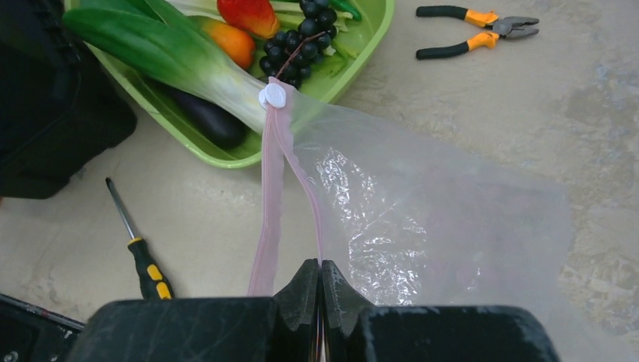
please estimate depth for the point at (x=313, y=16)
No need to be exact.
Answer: 14 inches.
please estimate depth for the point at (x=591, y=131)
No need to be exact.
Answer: 14 inches.
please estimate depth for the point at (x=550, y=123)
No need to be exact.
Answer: 15 inches.
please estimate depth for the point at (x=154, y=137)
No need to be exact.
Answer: 17 inches.
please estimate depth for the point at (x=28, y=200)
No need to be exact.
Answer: 18 inches.
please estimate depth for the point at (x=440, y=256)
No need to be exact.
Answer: 14 inches.
